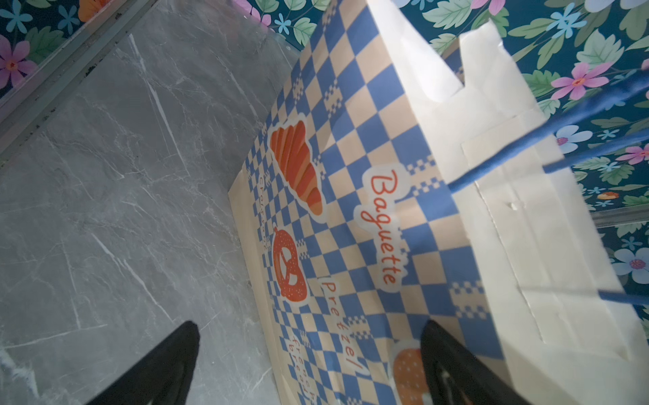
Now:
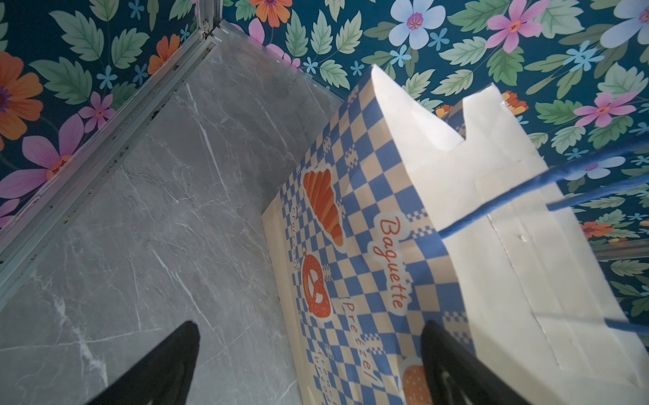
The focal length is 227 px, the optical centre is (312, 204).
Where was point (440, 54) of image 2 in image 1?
[424, 14]
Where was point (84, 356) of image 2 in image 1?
[4, 365]
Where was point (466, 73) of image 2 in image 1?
[449, 38]
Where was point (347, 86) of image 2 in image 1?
hidden
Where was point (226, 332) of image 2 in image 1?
hidden
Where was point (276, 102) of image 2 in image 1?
[243, 63]
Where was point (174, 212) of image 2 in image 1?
[118, 189]
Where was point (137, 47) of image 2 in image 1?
out of view
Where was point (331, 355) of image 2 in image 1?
[307, 343]
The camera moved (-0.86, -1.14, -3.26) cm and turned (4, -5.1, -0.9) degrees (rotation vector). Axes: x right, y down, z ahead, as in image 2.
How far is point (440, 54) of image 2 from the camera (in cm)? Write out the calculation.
Same point in image 1: (424, 14)
Lens distortion: small, but non-square pixels can throw off triangulation
Estimated depth ≈ 41.6 cm
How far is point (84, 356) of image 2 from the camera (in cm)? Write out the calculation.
Same point in image 1: (4, 365)
Lens distortion: small, but non-square pixels can throw off triangulation
Estimated depth ≈ 23.9 cm
